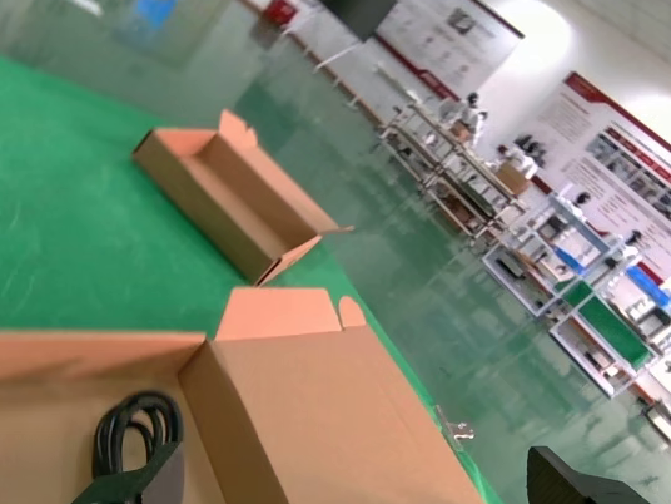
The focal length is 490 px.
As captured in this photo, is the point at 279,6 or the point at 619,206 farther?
the point at 279,6

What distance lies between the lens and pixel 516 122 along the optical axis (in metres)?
5.718

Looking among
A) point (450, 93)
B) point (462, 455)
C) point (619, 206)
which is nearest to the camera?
point (462, 455)

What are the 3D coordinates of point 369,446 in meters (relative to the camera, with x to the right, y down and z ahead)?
(0.032, 0.180, 0.450)

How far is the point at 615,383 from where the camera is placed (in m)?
4.224

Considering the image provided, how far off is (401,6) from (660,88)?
10.867 ft

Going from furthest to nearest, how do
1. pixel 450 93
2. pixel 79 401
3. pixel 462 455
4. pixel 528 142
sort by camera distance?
pixel 450 93, pixel 528 142, pixel 462 455, pixel 79 401

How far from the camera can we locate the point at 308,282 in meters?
0.757

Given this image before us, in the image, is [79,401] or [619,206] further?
[619,206]

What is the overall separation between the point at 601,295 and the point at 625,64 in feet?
8.705

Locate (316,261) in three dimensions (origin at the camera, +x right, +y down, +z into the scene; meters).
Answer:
(-0.032, 0.016, 0.821)

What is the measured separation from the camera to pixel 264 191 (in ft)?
2.568

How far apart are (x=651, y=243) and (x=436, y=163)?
2.357m

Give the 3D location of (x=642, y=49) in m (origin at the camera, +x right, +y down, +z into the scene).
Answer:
(3.272, -2.154, 5.153)

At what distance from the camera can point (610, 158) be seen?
16.898 feet

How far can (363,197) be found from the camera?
4005 mm

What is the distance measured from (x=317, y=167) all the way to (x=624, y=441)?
3.100 metres

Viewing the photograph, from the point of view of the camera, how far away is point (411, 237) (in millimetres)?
4073

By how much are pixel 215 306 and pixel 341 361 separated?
0.156 metres

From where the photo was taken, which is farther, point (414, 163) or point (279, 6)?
point (279, 6)

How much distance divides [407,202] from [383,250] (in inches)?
65.67

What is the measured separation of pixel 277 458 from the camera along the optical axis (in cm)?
37.2

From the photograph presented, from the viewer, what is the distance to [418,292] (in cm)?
323.3
